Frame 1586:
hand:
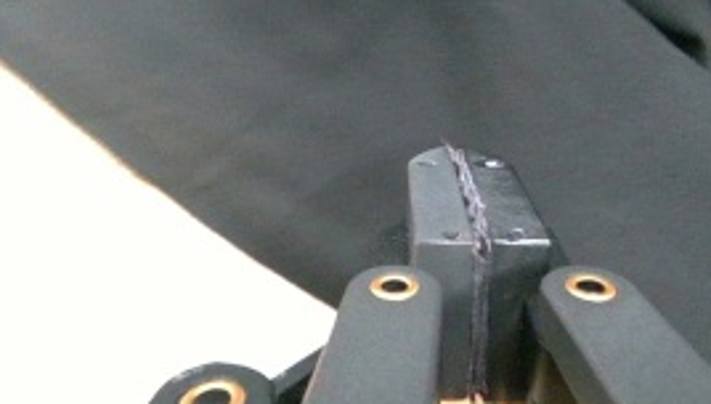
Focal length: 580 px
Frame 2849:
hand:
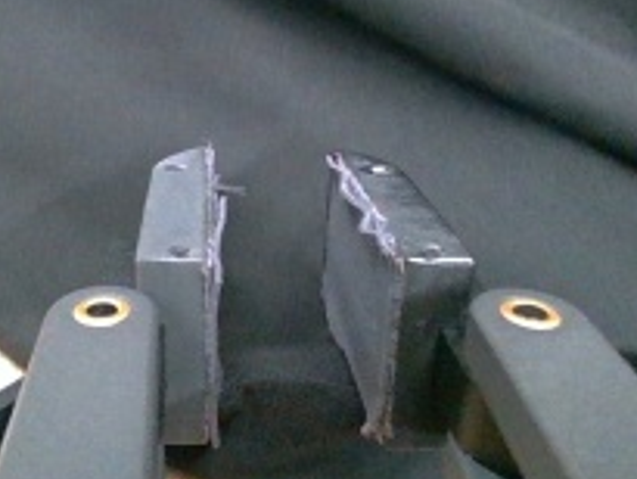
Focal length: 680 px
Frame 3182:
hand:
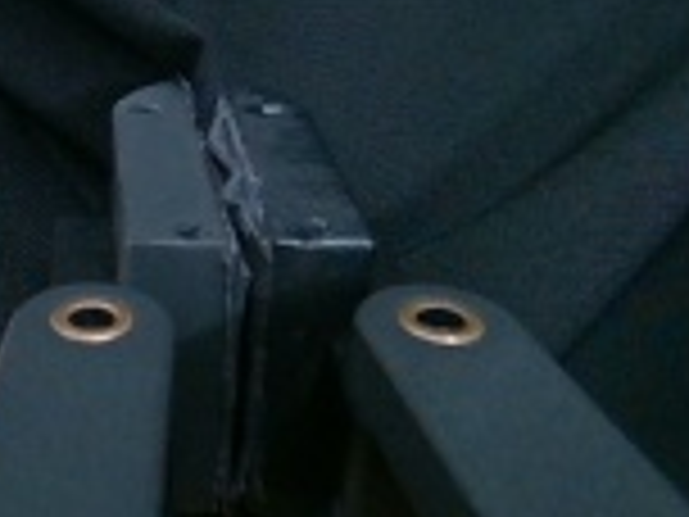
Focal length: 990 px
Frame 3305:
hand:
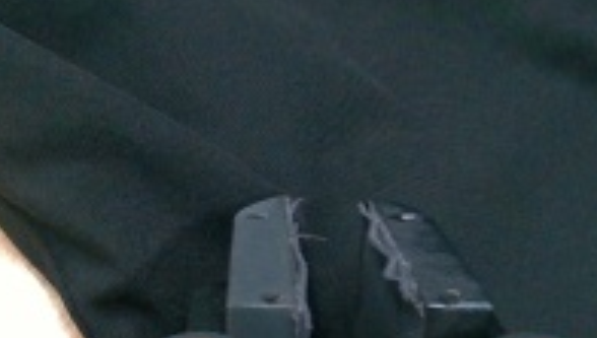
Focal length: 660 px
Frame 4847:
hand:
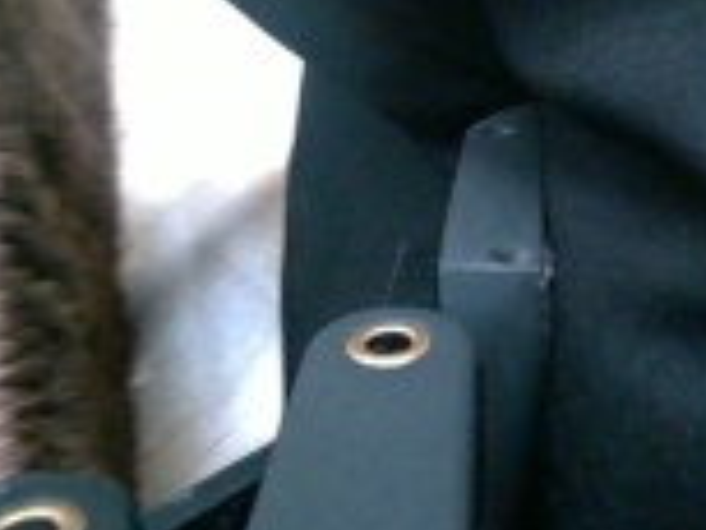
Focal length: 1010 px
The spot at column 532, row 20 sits 0.077 meters from the camera.
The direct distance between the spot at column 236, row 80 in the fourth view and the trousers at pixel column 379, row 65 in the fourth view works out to 0.041 meters.
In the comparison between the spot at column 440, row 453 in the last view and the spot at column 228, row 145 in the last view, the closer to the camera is the spot at column 440, row 453 in the last view.
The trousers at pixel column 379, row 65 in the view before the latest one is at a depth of 0.164 meters.
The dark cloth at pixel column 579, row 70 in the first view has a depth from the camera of 0.150 meters.
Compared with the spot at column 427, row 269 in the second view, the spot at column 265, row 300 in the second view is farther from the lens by 0.052 meters.
